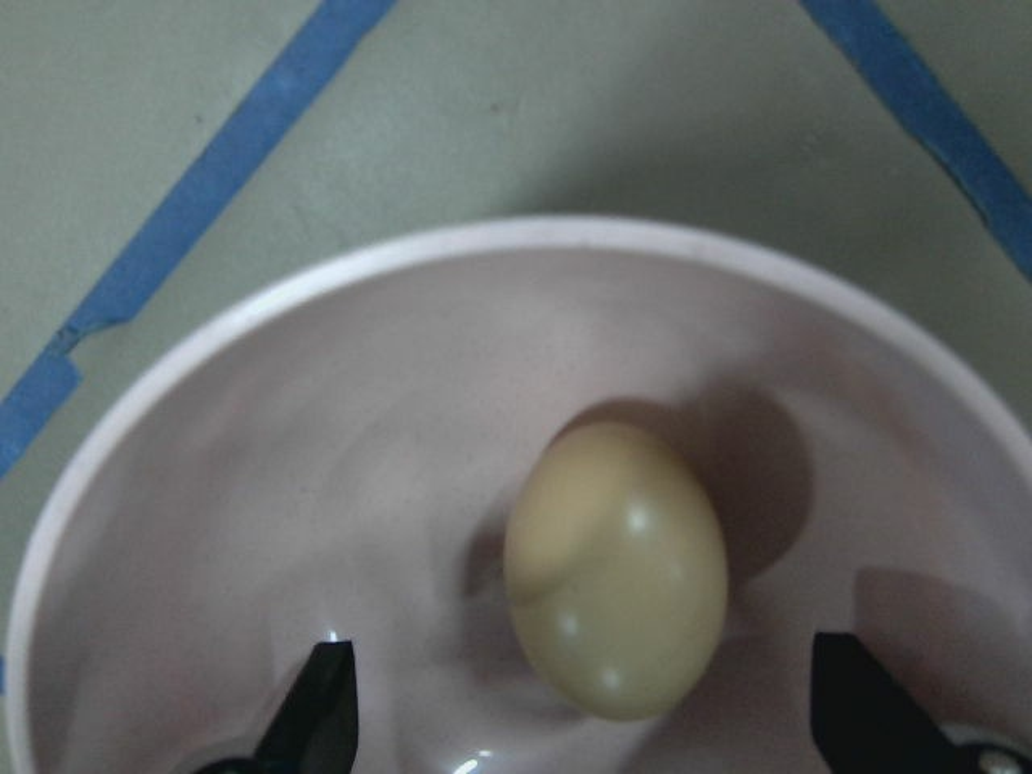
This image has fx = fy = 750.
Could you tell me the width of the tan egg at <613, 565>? 1.7 inches
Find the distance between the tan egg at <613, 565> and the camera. 5.3 inches
